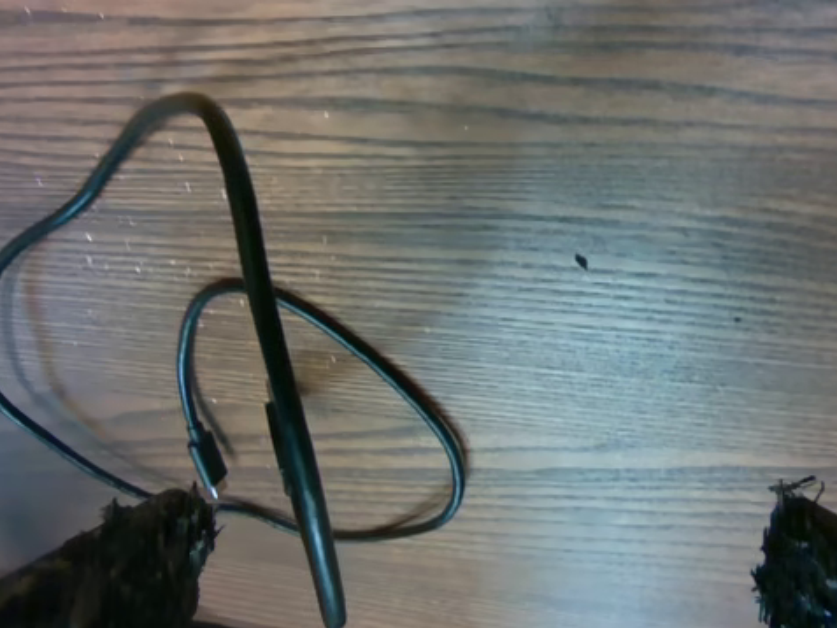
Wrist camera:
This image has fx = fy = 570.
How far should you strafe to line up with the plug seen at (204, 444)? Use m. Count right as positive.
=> -0.127
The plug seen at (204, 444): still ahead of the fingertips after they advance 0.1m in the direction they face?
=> Yes
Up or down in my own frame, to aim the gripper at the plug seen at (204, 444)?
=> down
